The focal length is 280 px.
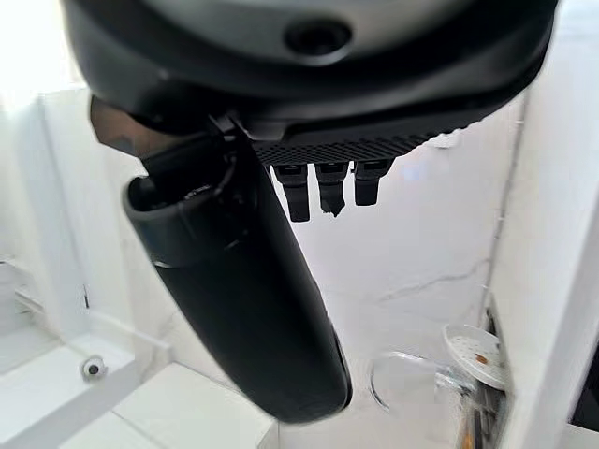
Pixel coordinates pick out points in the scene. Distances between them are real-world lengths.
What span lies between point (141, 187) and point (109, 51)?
0.096 ft

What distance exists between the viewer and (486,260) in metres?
0.80

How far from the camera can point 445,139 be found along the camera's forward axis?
0.81m

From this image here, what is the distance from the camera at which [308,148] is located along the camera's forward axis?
3.10 inches

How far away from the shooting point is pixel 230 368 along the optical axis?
8.5 cm

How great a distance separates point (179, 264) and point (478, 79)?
7.5 centimetres

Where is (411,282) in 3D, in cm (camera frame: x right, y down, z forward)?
(37.5, 15.9, 92.7)

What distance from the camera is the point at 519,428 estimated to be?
462 mm

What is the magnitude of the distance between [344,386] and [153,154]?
99 millimetres

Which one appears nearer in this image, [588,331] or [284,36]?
[284,36]

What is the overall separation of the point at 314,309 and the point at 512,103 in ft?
2.98

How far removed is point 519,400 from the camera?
489mm

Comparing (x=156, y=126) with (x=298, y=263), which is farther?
(x=298, y=263)

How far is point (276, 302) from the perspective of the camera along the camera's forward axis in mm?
78

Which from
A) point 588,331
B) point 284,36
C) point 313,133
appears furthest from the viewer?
point 588,331

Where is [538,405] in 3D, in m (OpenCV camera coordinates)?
(0.356, 0.254, 0.410)

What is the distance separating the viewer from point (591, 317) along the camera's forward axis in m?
0.33

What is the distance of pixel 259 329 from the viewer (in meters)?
0.08

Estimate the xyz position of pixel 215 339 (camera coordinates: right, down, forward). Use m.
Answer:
(-0.023, 0.030, 0.080)

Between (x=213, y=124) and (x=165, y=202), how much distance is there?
0.073 feet

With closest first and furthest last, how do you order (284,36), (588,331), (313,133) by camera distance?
(284,36) → (313,133) → (588,331)

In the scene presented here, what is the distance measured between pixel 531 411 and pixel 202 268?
23.35 inches

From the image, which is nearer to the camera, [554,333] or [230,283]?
[230,283]
